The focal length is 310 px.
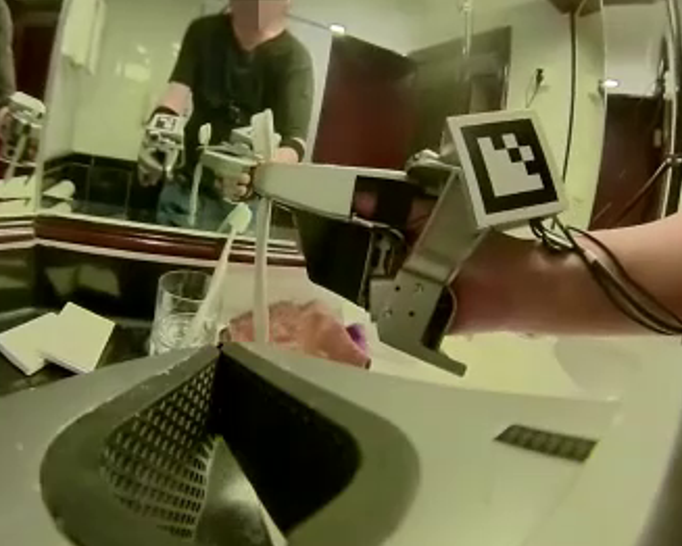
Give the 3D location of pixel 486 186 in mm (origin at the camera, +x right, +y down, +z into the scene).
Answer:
(82, -43, 176)

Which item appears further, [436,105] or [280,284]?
[436,105]

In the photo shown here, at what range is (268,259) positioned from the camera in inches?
16.59

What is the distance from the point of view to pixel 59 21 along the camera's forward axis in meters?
0.171

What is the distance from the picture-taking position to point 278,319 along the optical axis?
0.431 metres

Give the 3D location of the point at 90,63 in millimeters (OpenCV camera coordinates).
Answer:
(-1057, -910, 873)

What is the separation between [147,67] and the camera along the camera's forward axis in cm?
118.1

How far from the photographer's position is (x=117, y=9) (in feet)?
3.145

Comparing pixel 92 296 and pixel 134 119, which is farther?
pixel 134 119

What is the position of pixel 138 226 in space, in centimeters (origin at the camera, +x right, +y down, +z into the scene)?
(-23.4, -4.7, 31.7)

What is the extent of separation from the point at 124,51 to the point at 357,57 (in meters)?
1.451

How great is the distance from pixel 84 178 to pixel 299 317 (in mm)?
1572

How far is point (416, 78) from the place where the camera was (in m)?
2.049

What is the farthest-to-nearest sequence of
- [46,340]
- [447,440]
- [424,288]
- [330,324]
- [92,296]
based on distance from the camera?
[330,324] > [92,296] > [46,340] > [424,288] > [447,440]

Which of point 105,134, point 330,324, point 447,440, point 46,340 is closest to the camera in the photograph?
point 447,440

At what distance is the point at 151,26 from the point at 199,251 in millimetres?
1649

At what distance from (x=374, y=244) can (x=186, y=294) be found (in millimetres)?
235

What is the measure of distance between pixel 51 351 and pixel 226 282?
229 millimetres

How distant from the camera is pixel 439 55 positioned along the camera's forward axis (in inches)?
75.55

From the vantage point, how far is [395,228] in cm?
20.6

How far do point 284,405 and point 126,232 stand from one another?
332 mm

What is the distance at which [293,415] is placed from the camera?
0.082m

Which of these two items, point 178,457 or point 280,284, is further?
point 280,284
